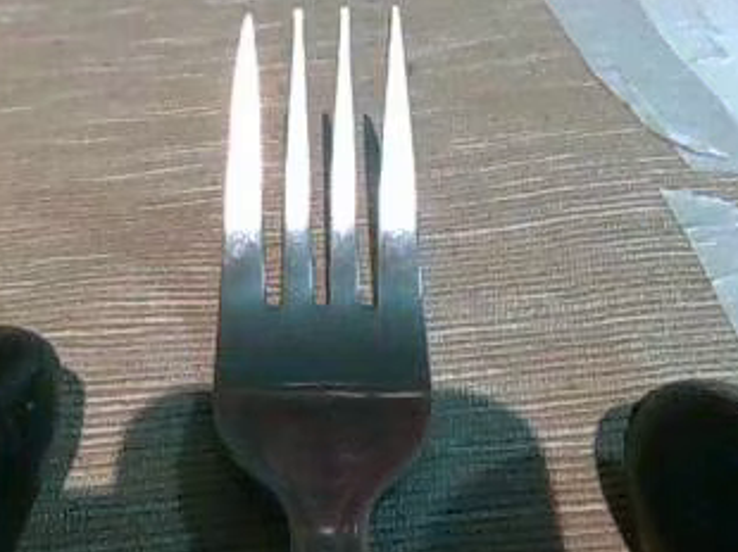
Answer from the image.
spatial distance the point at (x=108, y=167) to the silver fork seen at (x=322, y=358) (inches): 2.2
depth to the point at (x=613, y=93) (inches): 6.6
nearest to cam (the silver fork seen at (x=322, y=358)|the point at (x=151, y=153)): silver fork seen at (x=322, y=358)
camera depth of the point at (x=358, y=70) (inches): 6.7
